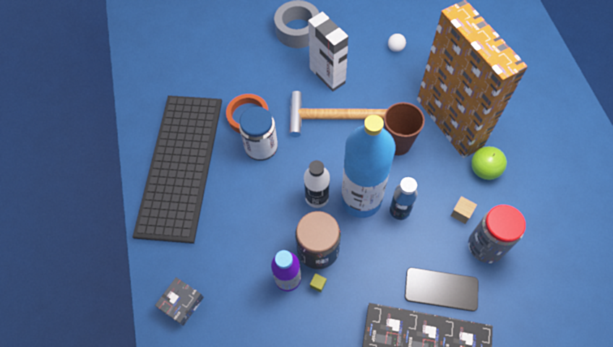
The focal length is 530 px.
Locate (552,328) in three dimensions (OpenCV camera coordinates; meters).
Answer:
(0.472, 0.297, 1.026)

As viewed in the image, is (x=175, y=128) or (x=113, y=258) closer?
(x=175, y=128)

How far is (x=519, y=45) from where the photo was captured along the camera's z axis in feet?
4.359

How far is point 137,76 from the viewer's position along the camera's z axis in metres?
1.317

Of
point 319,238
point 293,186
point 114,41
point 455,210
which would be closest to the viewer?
point 319,238

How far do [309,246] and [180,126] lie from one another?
1.470 feet

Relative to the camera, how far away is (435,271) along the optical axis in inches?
42.26

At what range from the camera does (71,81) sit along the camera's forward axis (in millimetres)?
2154

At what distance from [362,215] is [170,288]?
0.415m

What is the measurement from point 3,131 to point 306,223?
1.582 m

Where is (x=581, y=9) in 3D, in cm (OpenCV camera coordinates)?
(115.6, -68.8, 224.9)

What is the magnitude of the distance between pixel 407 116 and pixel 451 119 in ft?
0.312

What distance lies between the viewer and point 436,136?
122.0 cm

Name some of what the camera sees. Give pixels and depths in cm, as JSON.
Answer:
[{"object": "jar", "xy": [317, 240], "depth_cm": 99.9}, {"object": "bottle", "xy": [286, 271], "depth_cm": 97.5}, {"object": "box", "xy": [468, 78], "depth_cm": 102.7}, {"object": "cube", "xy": [318, 283], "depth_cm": 105.2}]

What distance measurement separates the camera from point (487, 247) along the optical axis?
1017 mm

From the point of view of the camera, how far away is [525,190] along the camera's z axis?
1155 mm

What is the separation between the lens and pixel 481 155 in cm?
112.8

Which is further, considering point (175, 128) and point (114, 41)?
point (114, 41)
